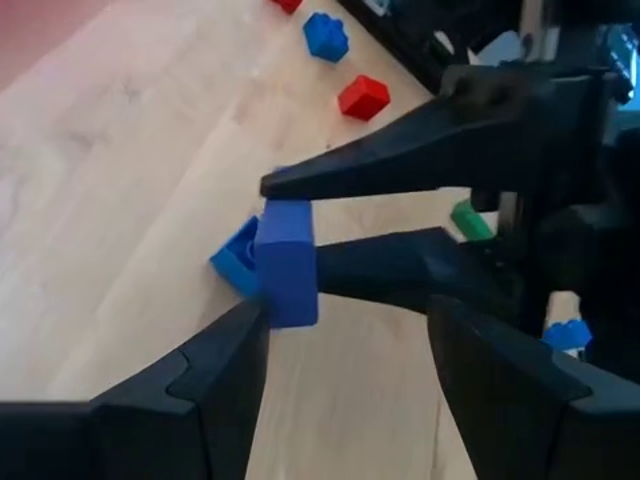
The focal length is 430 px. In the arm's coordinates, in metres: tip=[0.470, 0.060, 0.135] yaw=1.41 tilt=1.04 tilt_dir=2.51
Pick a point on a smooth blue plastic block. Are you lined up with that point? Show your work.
Smooth blue plastic block: pixel (288, 262)
Spot straight below the gripper: (155, 401)
Error right in the picture ≈ -0.017 m (measured in the arm's xy plane; from this camera angle, the point appears right of the landing spot)
Error up in the picture ≈ 0.011 m
Picture right, in the arm's axes = (cos(yaw), sin(yaw)) = (cos(1.41), sin(1.41)) = (0.160, 0.987)
Picture up, in the arm's axes = (-sin(yaw), cos(yaw)) = (-0.987, 0.160)
Move = error right × picture right + error up × picture up = -0.017 × (0.160, 0.987) + 0.011 × (-0.987, 0.160) = (-0.014, -0.015) m
Goal = tip + move = (0.470, 0.060) + (-0.014, -0.015) = (0.456, 0.045) m
Distance to move = √((-0.014)² + (-0.015)²) = 0.021 m
Lined up (within 0.02 m)? 0.021 ≥ 0.02, so no
